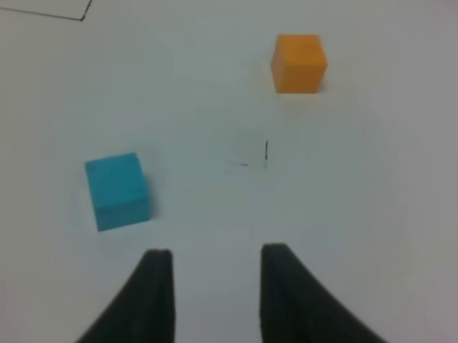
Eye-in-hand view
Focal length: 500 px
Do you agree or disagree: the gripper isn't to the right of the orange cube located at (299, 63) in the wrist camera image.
agree

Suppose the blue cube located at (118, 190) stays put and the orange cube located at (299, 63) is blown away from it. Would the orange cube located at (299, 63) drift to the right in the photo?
yes

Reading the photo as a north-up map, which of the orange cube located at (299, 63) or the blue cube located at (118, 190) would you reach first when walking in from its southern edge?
the blue cube

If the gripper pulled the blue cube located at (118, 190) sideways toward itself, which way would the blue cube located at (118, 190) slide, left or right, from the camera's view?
right

